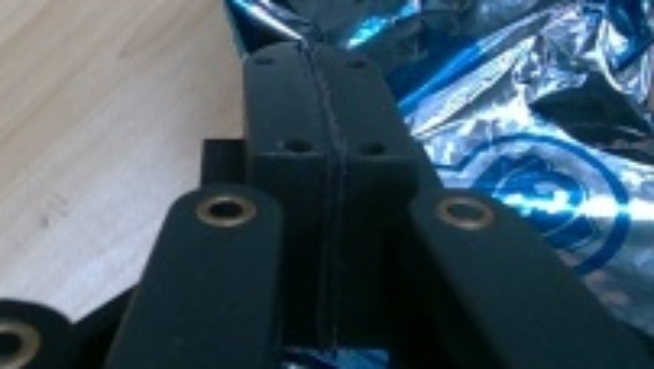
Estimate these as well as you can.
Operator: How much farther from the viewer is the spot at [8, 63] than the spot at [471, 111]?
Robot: approximately 0.173 meters
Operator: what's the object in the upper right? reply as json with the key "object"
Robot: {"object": "blue and silver foil bag"}
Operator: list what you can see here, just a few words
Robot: black gripper, shiny foil bag, wooden surface
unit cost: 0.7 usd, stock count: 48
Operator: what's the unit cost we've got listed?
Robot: the unit cost is 0.7 usd.
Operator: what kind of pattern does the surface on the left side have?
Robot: light wood grain
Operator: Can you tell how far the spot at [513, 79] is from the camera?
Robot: approximately 0.144 meters
